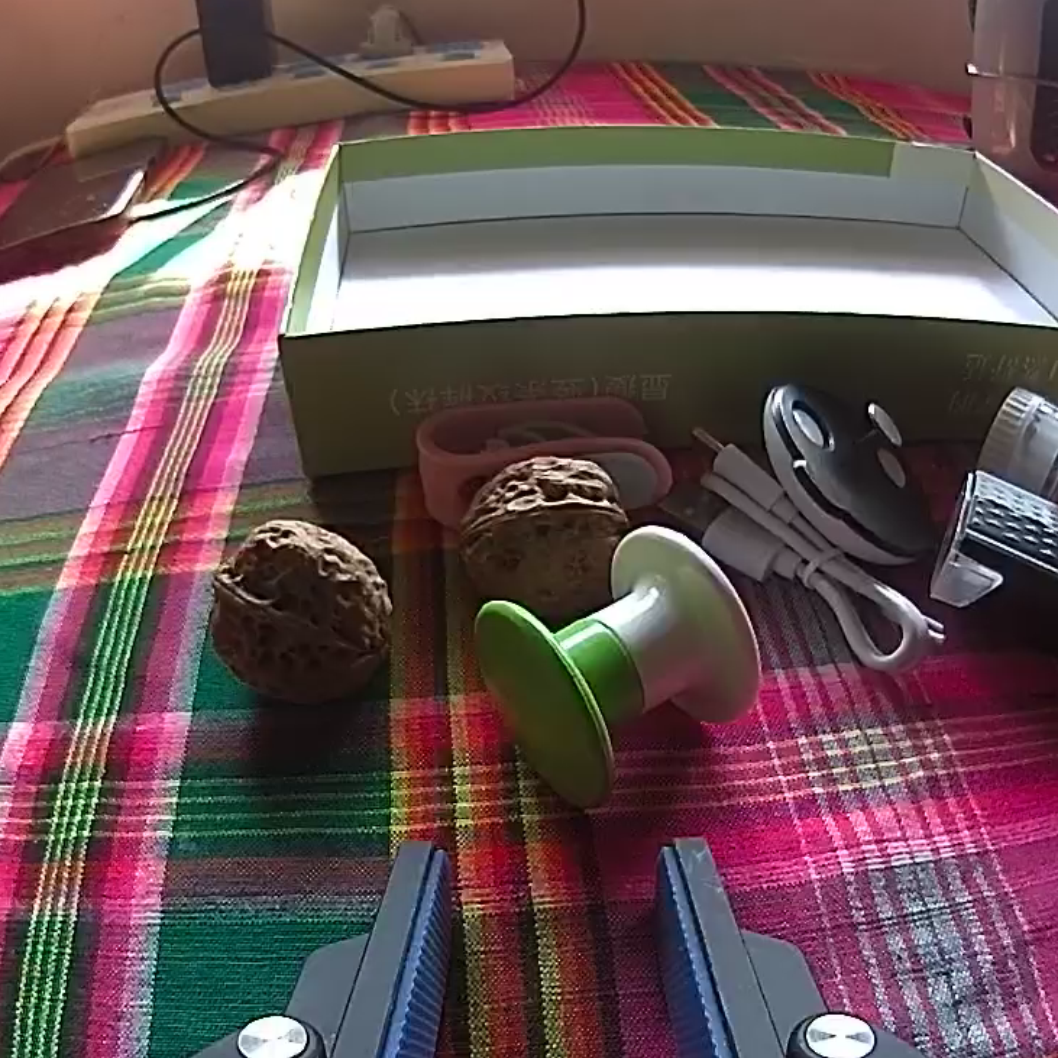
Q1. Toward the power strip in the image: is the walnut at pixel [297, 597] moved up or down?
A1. up

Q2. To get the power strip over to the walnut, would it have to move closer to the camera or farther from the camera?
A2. closer

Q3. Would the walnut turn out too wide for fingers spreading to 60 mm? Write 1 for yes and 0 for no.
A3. 0

